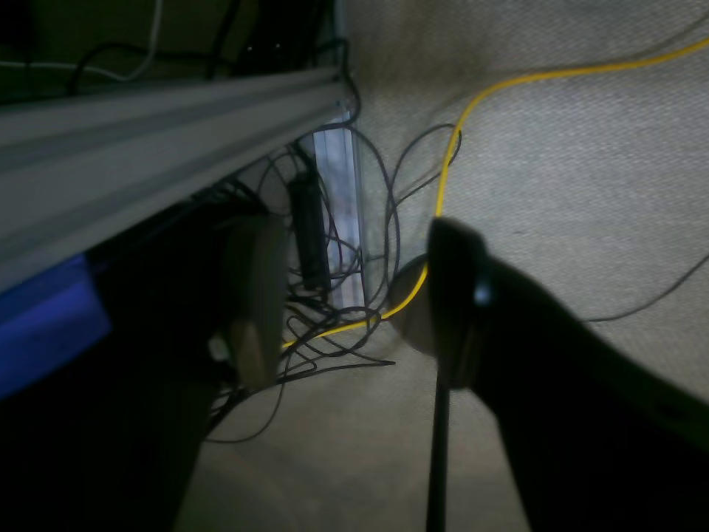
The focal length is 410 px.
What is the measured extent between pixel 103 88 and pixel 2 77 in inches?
7.54

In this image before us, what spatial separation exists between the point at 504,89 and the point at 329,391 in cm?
66.0

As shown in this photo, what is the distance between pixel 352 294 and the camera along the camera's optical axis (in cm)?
70.8

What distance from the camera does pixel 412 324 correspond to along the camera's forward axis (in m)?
0.741

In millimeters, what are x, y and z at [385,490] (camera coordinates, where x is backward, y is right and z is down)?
(-1007, 78, 562)

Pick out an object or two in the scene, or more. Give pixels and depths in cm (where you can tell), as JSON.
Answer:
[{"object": "aluminium beam", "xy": [102, 140], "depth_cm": 18.3}, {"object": "yellow cable", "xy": [471, 104]}]

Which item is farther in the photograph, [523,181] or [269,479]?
[269,479]

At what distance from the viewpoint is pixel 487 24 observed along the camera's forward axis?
500 mm

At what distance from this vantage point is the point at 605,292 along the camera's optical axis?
63.5cm

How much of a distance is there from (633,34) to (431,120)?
0.251 m

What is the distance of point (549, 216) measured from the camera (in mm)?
597

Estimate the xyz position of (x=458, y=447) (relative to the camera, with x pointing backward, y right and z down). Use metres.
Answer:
(-0.868, 0.223, 0.390)

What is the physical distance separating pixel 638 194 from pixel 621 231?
0.056m

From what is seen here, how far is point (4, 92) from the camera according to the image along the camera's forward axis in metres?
0.675

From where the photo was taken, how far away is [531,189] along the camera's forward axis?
1.919 ft

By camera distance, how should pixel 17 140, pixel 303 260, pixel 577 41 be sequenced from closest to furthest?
pixel 17 140 → pixel 577 41 → pixel 303 260

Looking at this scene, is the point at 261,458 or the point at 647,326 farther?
the point at 261,458

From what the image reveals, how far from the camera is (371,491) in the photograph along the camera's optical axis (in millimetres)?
1019
